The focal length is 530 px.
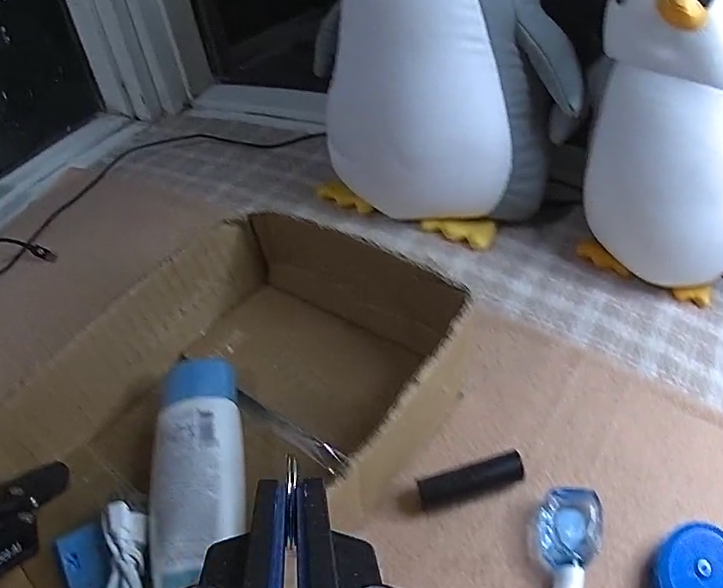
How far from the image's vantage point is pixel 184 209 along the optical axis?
464mm

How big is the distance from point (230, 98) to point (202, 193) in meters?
0.21

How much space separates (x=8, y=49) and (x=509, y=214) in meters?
0.59

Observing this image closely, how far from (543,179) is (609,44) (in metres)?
0.12

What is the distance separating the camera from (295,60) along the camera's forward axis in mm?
568

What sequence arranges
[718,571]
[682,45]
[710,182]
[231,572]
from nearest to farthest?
1. [231,572]
2. [718,571]
3. [682,45]
4. [710,182]

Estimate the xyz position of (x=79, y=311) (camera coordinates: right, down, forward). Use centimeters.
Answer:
(-21.9, 1.0, 37.4)

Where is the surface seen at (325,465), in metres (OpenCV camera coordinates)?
(-0.017, 0.085, 0.254)

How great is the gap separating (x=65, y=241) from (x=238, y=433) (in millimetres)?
325

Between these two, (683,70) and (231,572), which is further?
(683,70)

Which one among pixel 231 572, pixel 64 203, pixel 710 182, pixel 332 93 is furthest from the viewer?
pixel 64 203

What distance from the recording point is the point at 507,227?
397mm

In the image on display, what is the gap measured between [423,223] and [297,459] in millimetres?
212

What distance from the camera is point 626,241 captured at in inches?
12.56

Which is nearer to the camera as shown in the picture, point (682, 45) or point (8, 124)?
point (682, 45)

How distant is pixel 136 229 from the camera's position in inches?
17.70

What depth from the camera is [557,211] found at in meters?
0.41

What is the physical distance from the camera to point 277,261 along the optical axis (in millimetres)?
351

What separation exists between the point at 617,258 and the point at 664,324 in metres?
0.06

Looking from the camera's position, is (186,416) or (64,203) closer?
(186,416)

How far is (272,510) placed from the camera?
0.10 metres

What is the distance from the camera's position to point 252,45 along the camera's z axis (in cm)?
58.8

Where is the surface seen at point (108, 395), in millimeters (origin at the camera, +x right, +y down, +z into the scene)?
(-148, 58, 283)
